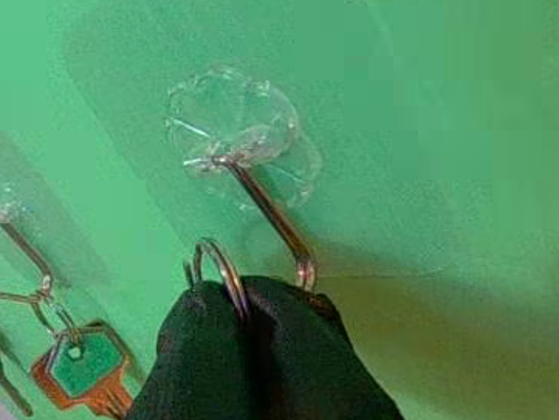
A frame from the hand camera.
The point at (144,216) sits 0.122 metres from the camera.
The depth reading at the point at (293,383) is 0.075 metres.
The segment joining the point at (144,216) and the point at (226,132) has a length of 0.034 metres.
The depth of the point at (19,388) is 0.282 metres.
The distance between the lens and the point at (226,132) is 0.096 metres.
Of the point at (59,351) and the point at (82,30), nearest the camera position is the point at (82,30).
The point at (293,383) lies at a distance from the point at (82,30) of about 0.063 metres.
